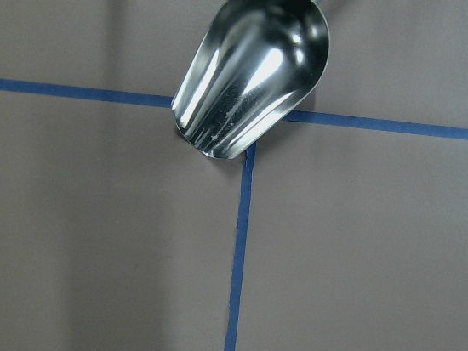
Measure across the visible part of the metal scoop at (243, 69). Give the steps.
Physical size ≈ 9.7 cm
Edge pixels: (199, 46), (302, 100)
Size in the image = √((302 - 199)² + (100 - 46)²) = 116 px
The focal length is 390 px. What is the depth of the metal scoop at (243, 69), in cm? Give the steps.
Depth = focal length · physical size / size in the image = 390 · 9.7 / 116 = 32.6 cm
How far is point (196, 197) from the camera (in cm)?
35.8
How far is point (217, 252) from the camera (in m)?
0.361
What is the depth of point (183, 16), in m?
0.349
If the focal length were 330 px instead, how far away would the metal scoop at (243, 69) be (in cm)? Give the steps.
Depth = focal length · physical size / size in the image = 330 · 9.7 / 116 = 27.6 cm
